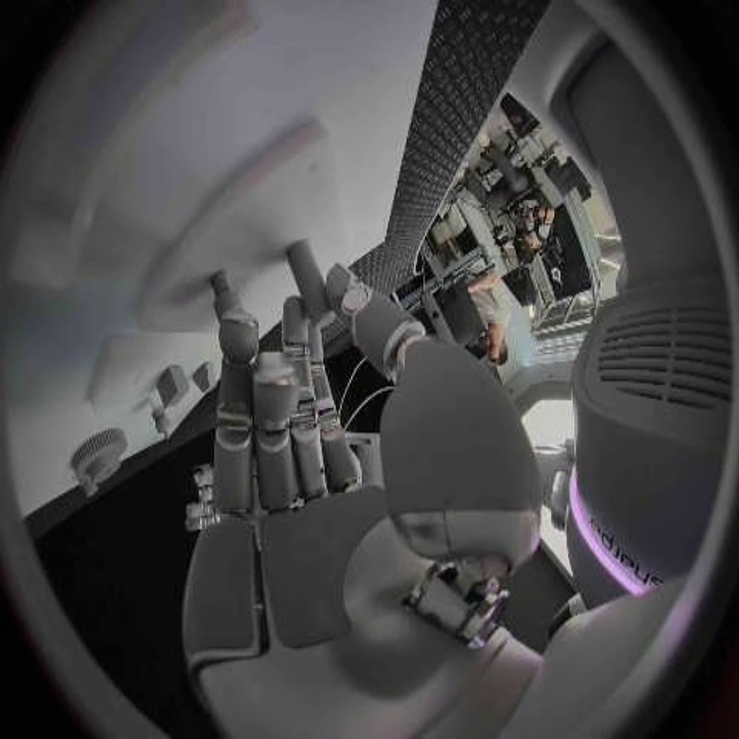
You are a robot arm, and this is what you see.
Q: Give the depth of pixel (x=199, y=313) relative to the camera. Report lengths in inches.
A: 3.8
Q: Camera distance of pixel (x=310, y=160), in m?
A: 0.070
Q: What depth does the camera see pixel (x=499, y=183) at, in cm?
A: 163.4
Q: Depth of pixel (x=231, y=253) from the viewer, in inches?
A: 3.2
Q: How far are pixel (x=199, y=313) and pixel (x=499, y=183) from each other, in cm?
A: 271.6
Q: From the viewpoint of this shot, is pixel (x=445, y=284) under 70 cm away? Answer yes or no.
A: no
